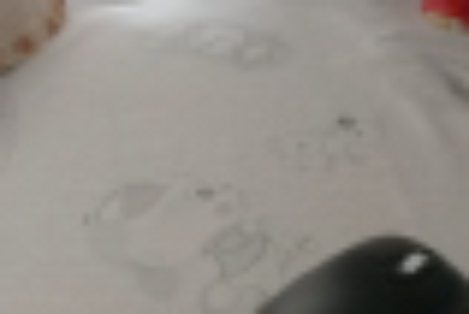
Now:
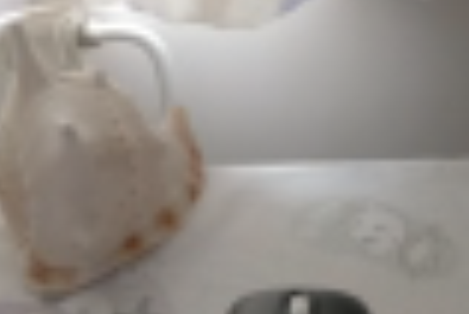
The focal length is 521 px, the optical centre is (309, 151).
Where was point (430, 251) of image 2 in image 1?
[266, 51]
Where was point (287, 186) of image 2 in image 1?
[140, 17]
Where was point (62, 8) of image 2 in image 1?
out of view
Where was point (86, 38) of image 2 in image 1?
out of view
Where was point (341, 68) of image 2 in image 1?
out of view
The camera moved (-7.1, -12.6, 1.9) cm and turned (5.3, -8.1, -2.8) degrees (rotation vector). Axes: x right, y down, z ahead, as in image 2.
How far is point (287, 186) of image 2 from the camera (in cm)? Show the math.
Match in image 1: (140, 17)
Lens distortion: too large to triangulate
Estimated depth ≈ 49.2 cm
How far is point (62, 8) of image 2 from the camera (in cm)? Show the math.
Match in image 1: out of view, so can't triangulate
Estimated depth ≈ 65.2 cm
